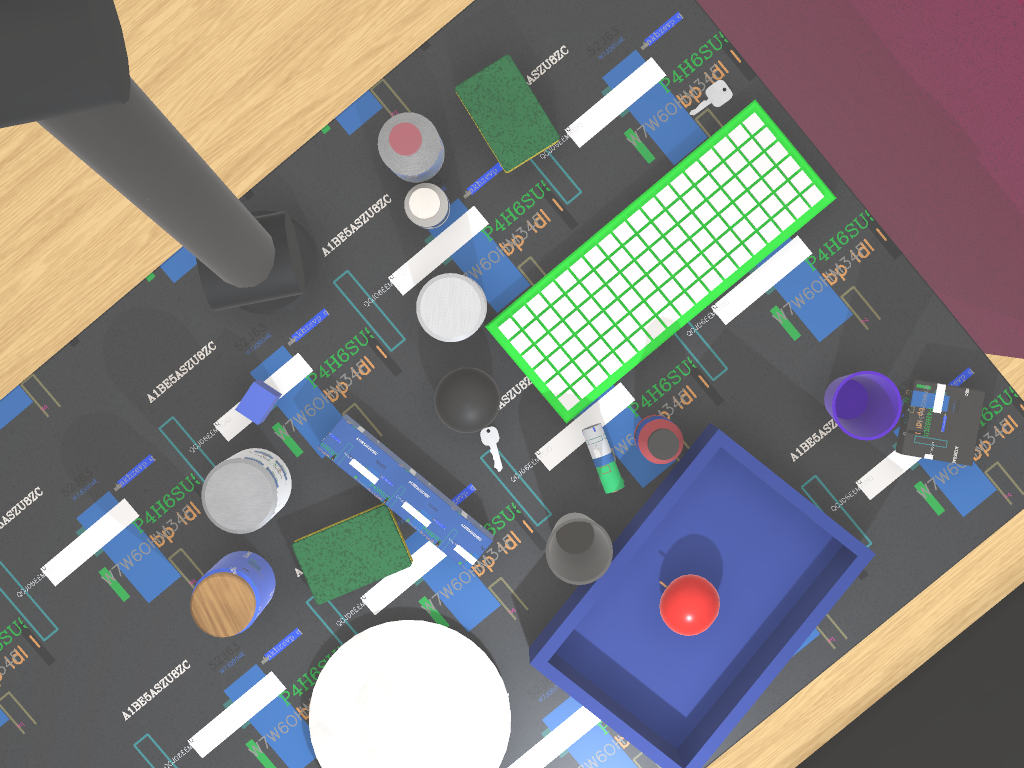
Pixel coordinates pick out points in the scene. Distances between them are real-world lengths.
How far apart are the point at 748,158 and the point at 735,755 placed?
116.1 centimetres

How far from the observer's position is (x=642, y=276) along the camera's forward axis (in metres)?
1.69

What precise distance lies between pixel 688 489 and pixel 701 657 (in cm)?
17.6

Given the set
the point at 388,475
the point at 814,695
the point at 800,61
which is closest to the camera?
the point at 388,475

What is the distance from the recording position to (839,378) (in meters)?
1.68

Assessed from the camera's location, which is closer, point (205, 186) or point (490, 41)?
point (205, 186)

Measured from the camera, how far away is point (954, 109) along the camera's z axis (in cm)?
174.5

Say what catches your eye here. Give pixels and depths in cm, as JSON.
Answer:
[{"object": "cup", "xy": [578, 549], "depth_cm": 171.2}, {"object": "key", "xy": [491, 442], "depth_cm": 170.6}]

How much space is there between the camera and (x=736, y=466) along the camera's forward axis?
1708 mm

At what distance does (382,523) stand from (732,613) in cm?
37.4

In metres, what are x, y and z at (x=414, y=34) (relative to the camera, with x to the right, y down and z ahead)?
(-0.145, -0.519, 2.455)

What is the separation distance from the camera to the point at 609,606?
67.56 inches

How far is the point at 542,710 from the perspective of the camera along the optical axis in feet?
5.66

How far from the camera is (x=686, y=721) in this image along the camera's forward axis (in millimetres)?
1723

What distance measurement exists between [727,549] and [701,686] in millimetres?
146

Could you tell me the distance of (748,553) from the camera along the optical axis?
171.3cm

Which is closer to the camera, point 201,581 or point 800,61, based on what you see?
point 201,581

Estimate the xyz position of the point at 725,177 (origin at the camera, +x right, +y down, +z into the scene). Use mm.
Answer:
(216, -209, 1677)
